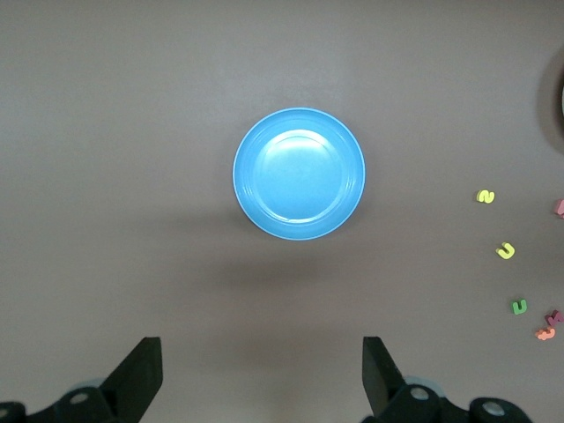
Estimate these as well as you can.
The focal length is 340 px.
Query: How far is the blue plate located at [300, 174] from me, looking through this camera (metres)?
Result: 0.525
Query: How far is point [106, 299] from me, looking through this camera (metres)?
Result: 0.553
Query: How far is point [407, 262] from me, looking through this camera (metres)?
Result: 0.567
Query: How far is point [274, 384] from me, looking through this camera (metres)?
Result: 0.597
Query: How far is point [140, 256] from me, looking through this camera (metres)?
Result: 0.543
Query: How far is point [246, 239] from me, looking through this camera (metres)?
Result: 0.546
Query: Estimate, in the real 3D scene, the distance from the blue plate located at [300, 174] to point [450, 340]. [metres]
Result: 0.400
